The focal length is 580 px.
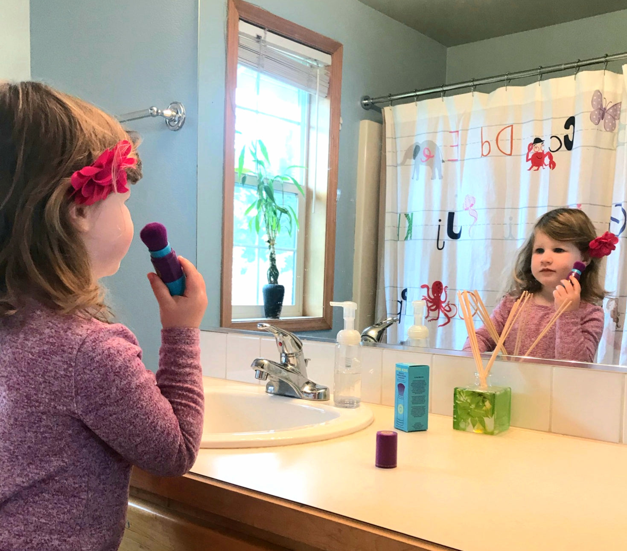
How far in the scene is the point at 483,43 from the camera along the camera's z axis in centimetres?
118

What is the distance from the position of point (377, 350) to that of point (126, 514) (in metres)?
0.67

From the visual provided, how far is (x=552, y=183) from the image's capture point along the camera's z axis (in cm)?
108

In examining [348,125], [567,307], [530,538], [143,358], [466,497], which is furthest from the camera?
[143,358]

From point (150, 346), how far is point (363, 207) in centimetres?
72

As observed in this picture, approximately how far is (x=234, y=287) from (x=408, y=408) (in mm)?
701

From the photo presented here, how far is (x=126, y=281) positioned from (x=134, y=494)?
0.77m

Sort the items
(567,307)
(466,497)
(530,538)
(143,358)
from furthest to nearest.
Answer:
(143,358)
(567,307)
(466,497)
(530,538)

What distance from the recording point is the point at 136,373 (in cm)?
65

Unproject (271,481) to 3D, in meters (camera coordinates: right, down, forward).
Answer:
(-0.05, 0.27, 0.76)

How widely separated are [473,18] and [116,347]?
0.98 meters

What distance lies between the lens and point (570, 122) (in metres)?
1.07

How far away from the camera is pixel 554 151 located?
1084 mm

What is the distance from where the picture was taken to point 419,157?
1251 mm

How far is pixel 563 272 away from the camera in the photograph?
1.08m

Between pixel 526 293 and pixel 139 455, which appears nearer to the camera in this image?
pixel 139 455

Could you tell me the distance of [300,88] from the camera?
1.49 metres

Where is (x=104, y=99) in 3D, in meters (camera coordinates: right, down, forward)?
(-0.55, -0.46, 1.53)

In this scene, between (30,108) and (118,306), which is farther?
(118,306)

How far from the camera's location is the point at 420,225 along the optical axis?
1.25 meters

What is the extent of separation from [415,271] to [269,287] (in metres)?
0.44

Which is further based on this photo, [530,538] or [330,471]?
[330,471]

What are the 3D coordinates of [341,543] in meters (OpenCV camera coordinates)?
(0.03, 0.30, 0.64)
